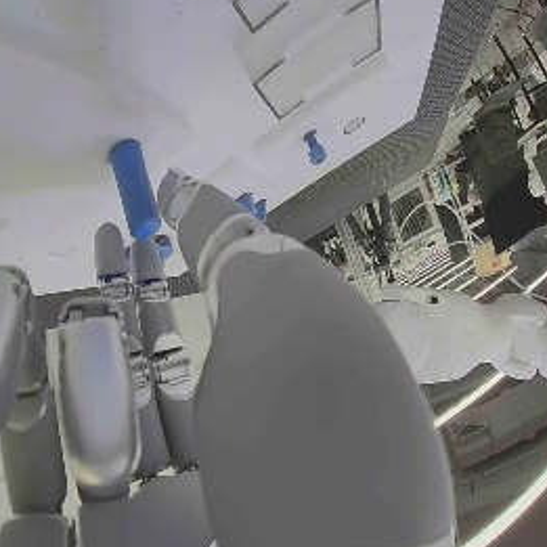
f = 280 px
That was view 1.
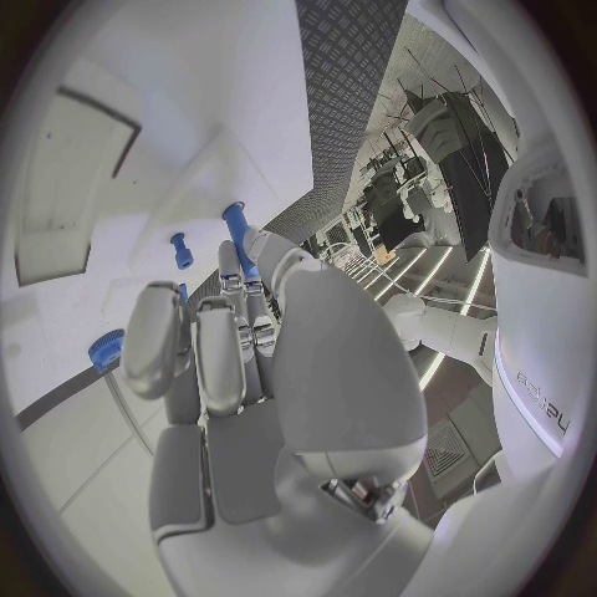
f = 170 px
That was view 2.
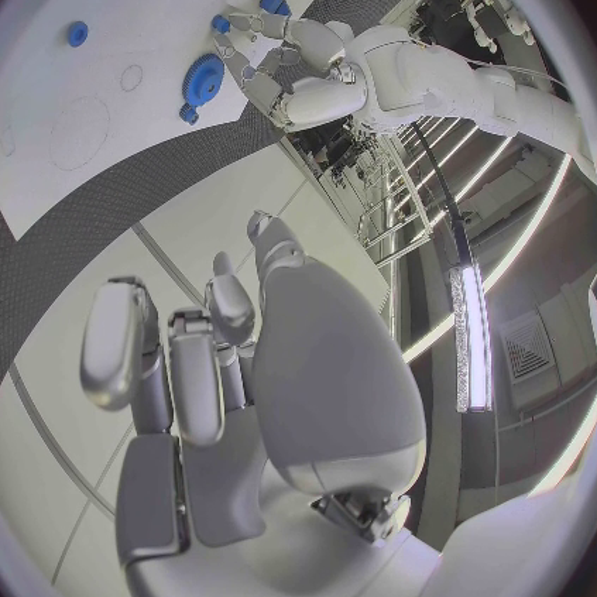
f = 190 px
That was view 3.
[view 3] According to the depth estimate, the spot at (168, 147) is 0.198 m from the camera.
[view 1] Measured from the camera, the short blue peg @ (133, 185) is 0.115 m away.
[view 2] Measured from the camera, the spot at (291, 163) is 0.133 m away.
